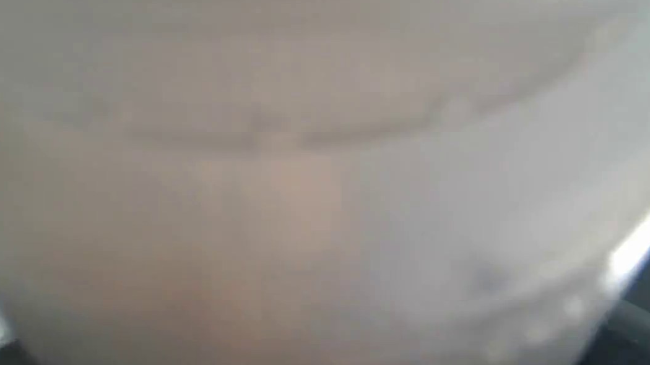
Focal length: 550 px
1. If I'm looking through this camera, how far away is pixel 112,110? Report lengths in cm. Leave out the unit.
23.1
2. distance pixel 197,51 and pixel 214,30
Report lengths in cm. Leave out the unit.
1.2
3. So how far away from us is pixel 214,30 in this picture? Report lengths in cm. Leave out the unit.
24.2
4. Let me check the distance from pixel 143,30 to pixel 371,119. Report lengths in cm. Leave out the unit.
10.6
5. Please tell me the depth of pixel 478,91 as seen from the camera. Report lengths in cm. Leave out the unit.
25.4
6. How far from the camera would you say pixel 253,72 is? Report lengths in cm. Leave out the unit.
23.9
